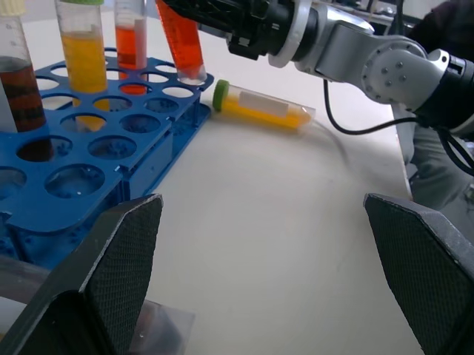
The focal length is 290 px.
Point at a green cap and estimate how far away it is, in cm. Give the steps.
Position in the image: (221, 90)
Edge pixels: (215, 108), (224, 80)
Span in the image = √((224 − 215)² + (108 − 80)²) = 29 px
Physical span ≈ 3.4 cm
Depth = focal length × physical span / span in the image = 290 × 3.4 / 29 = 34.0 cm
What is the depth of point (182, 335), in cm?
14.2
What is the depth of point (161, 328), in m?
0.140
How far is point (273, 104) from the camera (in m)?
0.340
